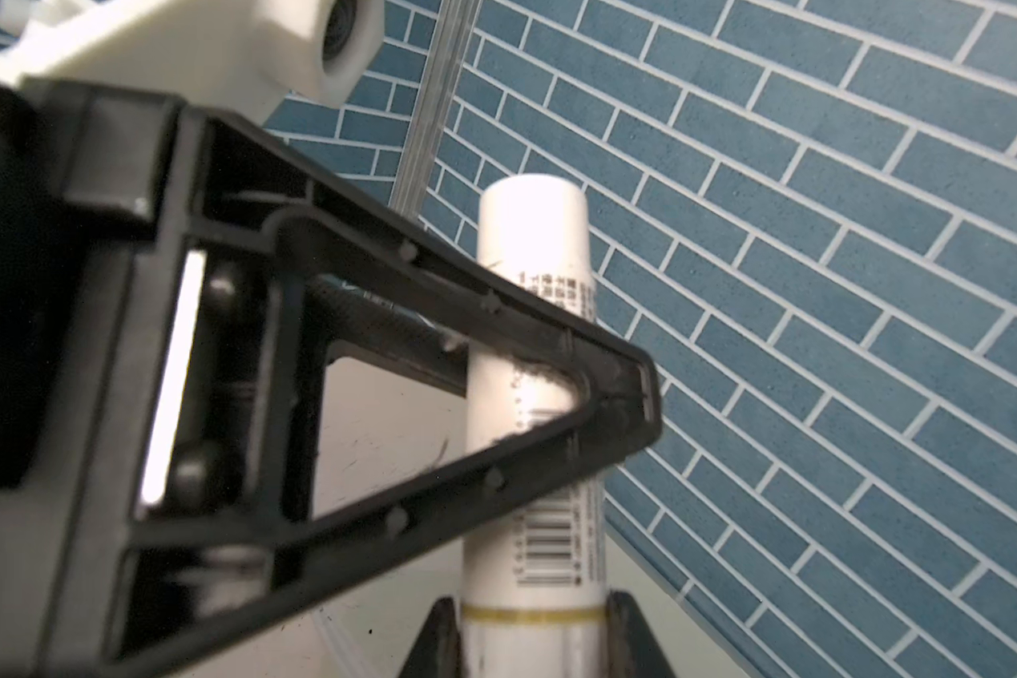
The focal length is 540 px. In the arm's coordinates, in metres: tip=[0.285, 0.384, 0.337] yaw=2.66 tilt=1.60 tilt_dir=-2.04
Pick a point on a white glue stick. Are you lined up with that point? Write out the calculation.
White glue stick: at (536, 579)
Where the gripper would land if lowered vertically: (519, 623)
Error right in the image: about -0.003 m
Error up in the image: about -0.005 m (measured in the arm's xy plane; from this camera angle, the point appears above the landing spot)
Image right, in the arm's axes = (cos(yaw), sin(yaw)) = (cos(2.66), sin(2.66)) = (-0.886, 0.463)
Image up, in the arm's axes = (-sin(yaw), cos(yaw)) = (-0.463, -0.886)
Move = error right * image right + error up * image up = -0.003 * (-0.886, 0.463) + (-0.005) * (-0.463, -0.886) = (0.005, 0.003) m
Goal = tip + move = (0.285, 0.384) + (0.005, 0.003) = (0.290, 0.387) m
Distance to move = sqrt(0.005^2 + 0.003^2) = 0.006 m
Lined up (within 0.02 m)? 0.006 < 0.02, so yes
